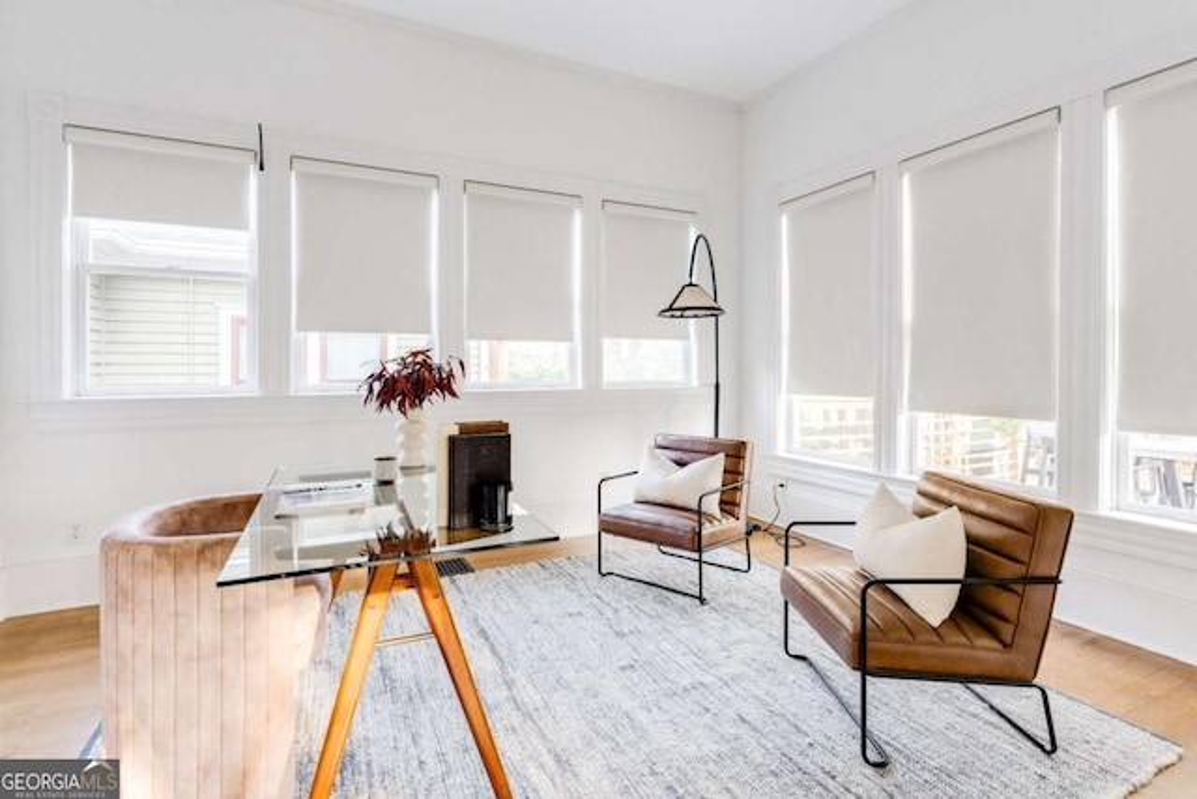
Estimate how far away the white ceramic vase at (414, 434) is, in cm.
242.0
